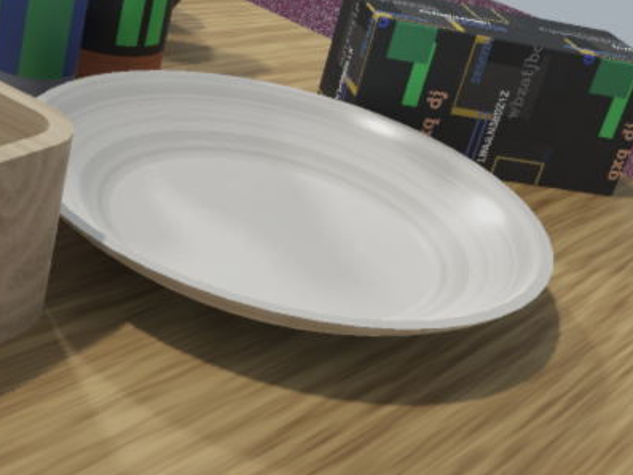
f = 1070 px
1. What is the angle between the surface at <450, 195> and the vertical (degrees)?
roughly 55 deg
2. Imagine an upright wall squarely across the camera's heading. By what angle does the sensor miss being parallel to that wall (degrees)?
roughly 26 deg
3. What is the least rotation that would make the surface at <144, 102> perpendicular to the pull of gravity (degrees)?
roughly 37 deg
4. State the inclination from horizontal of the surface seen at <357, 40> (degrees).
roughly 90 deg
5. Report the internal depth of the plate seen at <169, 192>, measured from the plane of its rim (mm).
roughly 24 millimeters
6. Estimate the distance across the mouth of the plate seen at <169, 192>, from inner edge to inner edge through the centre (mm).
roughly 197 millimeters
